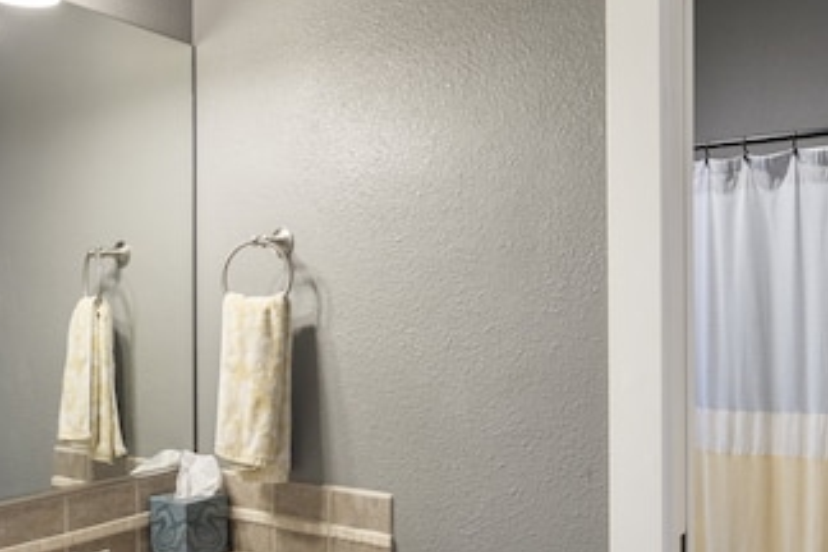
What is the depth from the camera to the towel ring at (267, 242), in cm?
165.6
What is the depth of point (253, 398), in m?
1.58
